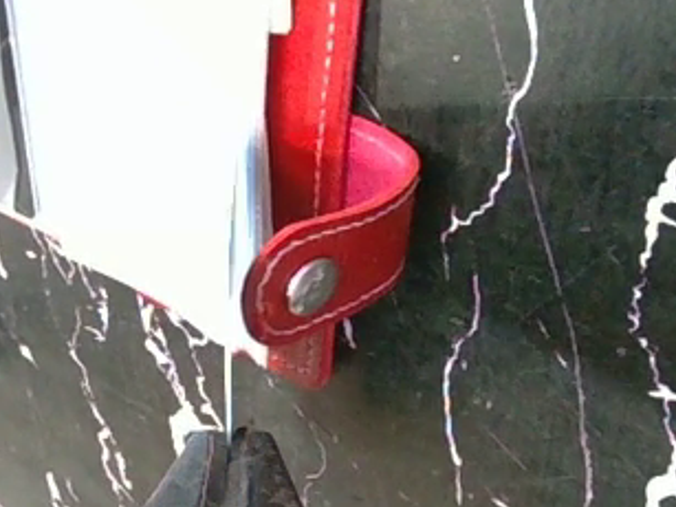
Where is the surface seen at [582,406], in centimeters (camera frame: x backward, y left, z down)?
(-16.5, -4.2, 2.7)

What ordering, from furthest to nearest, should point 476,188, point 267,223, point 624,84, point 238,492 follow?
point 267,223 → point 476,188 → point 624,84 → point 238,492

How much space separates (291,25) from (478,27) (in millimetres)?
33

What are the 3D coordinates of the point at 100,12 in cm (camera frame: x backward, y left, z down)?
(-18.9, 4.7, -4.7)

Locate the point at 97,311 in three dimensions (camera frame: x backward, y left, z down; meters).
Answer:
(-0.255, 0.065, 0.016)

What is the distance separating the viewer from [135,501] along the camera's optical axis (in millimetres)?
288

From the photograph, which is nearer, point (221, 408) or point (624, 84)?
point (624, 84)

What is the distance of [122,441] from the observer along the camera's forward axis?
0.278 m

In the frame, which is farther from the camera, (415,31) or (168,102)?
(168,102)

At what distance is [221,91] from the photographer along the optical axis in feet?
0.577

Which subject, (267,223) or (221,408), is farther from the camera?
(221,408)

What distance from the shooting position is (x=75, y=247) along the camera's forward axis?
0.756ft

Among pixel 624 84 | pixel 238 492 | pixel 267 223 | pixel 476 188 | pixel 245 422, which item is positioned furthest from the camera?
pixel 245 422

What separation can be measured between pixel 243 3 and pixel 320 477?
0.111 metres

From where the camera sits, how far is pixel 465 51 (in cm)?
15.3

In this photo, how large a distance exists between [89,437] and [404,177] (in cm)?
17.2

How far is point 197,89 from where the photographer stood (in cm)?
18.0

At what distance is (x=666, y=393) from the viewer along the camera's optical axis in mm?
154

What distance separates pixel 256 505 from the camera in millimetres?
102

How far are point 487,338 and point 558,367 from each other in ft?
0.045

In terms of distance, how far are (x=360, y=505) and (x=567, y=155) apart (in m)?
0.104

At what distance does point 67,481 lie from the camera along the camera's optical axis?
1.033 feet

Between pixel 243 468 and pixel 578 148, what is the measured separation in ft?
0.231
